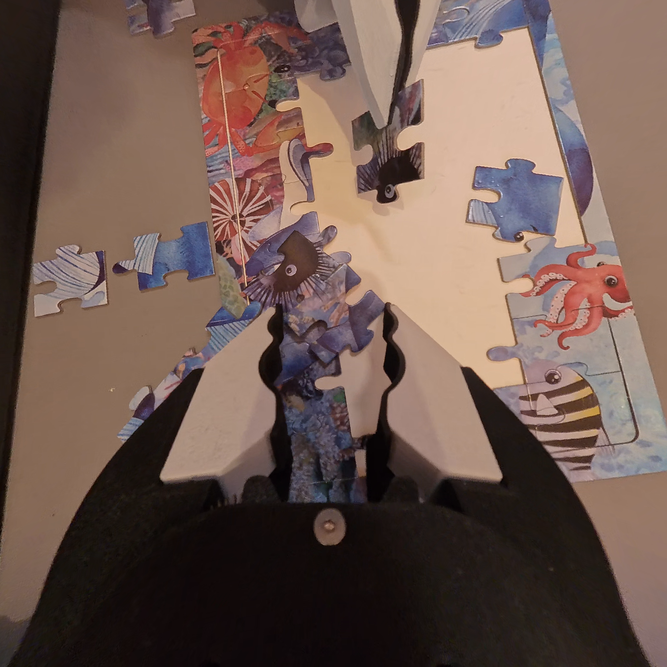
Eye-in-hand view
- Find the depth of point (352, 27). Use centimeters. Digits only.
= 10.5
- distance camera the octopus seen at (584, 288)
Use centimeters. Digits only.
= 14.8
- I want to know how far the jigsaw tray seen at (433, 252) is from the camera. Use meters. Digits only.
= 0.157
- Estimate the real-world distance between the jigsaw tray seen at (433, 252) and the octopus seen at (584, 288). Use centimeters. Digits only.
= 8.1
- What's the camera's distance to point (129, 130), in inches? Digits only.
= 7.1
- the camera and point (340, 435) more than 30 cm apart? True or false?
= false
